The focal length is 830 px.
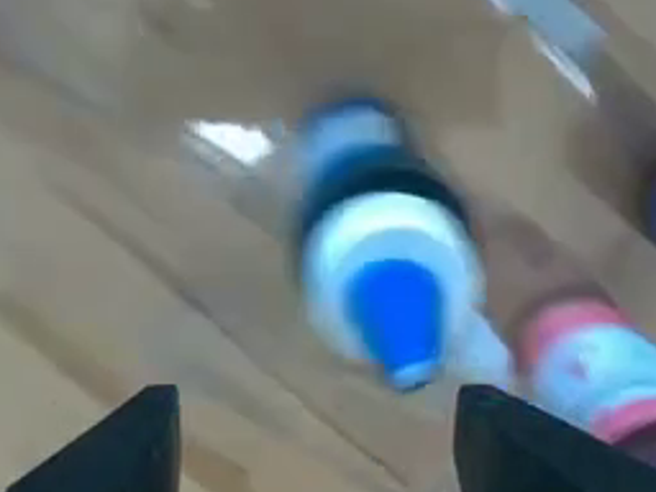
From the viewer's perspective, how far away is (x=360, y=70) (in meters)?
0.228

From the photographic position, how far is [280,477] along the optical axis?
27.0 cm

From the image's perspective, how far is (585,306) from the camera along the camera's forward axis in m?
0.244

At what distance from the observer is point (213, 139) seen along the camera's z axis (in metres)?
0.233

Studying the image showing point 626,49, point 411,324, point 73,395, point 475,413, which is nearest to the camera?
point 475,413

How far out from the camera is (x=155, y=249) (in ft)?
0.797

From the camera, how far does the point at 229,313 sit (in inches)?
9.86

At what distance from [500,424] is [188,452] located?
18.9 centimetres

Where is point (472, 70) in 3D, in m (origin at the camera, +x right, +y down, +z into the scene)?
(0.038, -0.046, 0.230)

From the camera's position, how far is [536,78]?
9.08 inches

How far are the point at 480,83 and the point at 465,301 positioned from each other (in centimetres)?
10.6

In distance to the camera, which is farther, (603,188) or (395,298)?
(603,188)

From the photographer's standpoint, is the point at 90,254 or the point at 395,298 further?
the point at 90,254

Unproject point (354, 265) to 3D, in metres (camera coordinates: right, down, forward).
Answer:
(0.004, 0.003, 0.139)

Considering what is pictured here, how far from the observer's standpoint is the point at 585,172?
24.0cm

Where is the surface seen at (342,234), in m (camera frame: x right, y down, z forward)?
(0.002, -0.002, 0.143)

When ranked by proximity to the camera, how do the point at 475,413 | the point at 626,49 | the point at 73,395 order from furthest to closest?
the point at 73,395 → the point at 626,49 → the point at 475,413

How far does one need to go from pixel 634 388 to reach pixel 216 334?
118mm

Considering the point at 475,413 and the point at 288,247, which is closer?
the point at 475,413

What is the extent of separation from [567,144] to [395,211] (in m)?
0.109

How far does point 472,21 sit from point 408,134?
0.033 metres

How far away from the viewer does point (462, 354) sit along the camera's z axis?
0.251 m

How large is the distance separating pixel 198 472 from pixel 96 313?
0.063 metres
